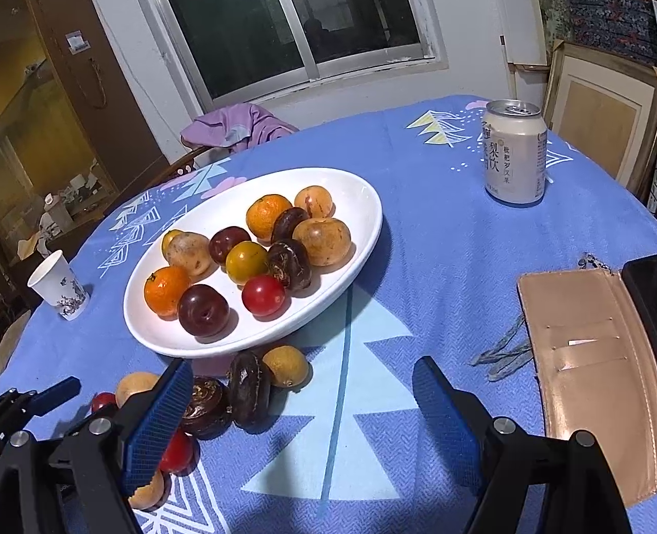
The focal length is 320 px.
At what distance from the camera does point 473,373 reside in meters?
0.163

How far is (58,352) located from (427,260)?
44.2cm

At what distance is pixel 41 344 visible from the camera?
307 millimetres

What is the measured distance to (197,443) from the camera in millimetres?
174

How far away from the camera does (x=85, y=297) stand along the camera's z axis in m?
0.353

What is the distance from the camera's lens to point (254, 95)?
1325mm

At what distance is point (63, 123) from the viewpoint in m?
0.836

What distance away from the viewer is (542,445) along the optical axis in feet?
0.202

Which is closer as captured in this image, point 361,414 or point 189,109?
point 361,414

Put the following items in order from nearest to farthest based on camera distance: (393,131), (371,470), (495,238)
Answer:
1. (371,470)
2. (495,238)
3. (393,131)

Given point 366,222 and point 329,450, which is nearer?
point 329,450

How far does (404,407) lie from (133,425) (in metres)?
0.141

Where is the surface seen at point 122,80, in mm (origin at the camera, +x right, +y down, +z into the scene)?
(-928, -884, 1051)

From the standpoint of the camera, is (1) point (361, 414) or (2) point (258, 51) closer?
(1) point (361, 414)

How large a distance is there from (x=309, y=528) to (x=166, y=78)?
62.47 inches

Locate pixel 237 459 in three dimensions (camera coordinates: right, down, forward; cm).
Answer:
(-5.4, 11.8, 16.3)

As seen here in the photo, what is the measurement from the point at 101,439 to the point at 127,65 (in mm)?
1644

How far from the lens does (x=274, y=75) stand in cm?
128.0

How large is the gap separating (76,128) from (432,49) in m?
1.517

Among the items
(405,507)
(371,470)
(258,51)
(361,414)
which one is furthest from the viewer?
(258,51)

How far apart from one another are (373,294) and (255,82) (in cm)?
144.7

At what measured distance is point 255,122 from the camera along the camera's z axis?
1.017 meters

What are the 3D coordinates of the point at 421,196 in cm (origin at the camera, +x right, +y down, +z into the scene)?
(9.7, -7.2, 31.4)
